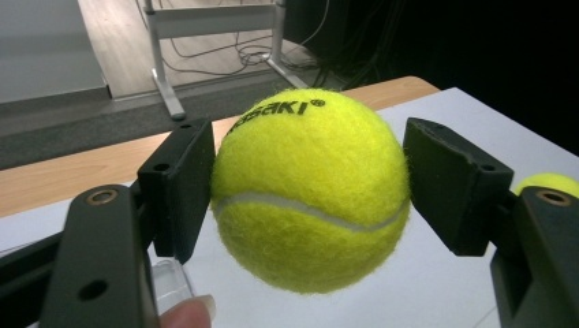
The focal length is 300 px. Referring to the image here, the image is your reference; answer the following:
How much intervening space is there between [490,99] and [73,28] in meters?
1.899

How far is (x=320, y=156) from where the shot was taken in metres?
0.080

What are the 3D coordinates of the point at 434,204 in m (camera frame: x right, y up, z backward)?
(0.045, -0.012, -0.091)

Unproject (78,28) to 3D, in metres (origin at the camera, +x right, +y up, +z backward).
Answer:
(-0.998, 0.644, -1.391)

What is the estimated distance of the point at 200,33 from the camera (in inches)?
65.46

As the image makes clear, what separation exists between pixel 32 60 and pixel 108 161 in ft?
4.795

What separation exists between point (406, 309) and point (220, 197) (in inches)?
9.60

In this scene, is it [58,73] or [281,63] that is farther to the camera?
[281,63]

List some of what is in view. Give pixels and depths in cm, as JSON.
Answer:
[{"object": "tennis ball", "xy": [310, 187], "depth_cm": 7.9}]

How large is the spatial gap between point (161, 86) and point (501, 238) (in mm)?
1823

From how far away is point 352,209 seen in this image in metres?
0.080

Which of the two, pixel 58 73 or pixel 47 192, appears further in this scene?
pixel 58 73

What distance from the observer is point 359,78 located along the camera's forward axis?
1623mm

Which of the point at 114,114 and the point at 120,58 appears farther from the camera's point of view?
the point at 120,58

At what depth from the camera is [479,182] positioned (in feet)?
0.245

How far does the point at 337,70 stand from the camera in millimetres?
2007

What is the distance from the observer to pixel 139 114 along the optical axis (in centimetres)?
154.3

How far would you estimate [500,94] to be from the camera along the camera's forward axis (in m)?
1.188
